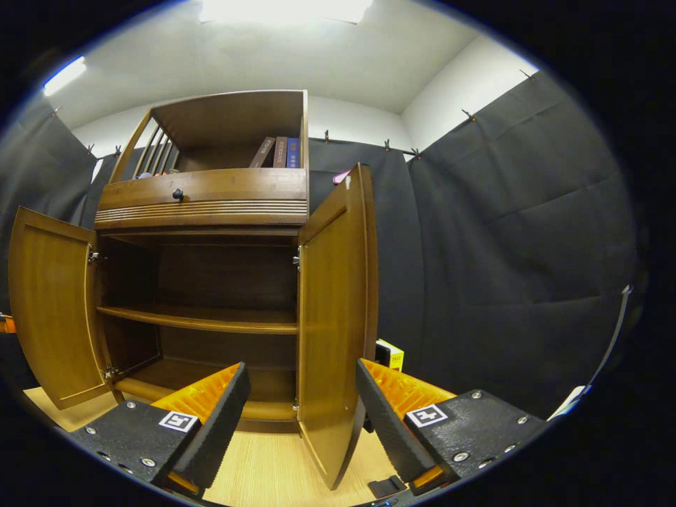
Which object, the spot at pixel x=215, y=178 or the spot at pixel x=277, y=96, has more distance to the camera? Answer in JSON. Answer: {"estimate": "spot at pixel x=277, y=96"}
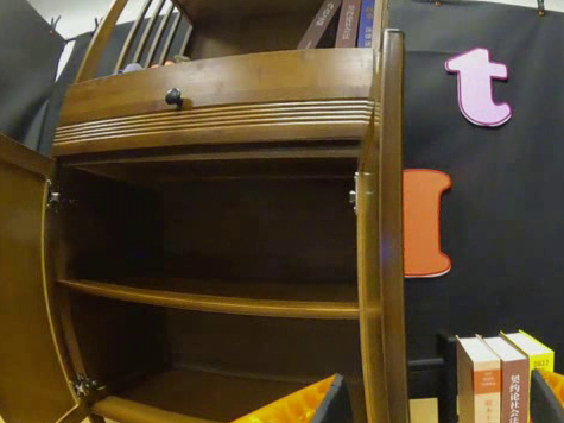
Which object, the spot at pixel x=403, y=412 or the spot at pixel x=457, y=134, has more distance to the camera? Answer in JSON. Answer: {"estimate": "spot at pixel x=457, y=134"}
